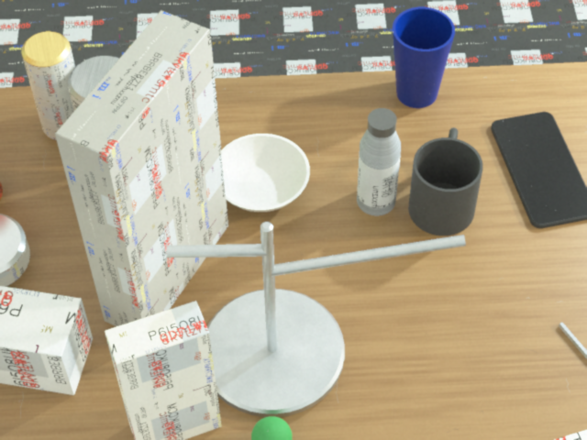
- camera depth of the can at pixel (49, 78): 1.32 m.
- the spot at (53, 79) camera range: 1.33 m.
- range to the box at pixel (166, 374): 1.08 m.
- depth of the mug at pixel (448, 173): 1.35 m.
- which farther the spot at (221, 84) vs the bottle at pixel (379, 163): The spot at (221, 84).
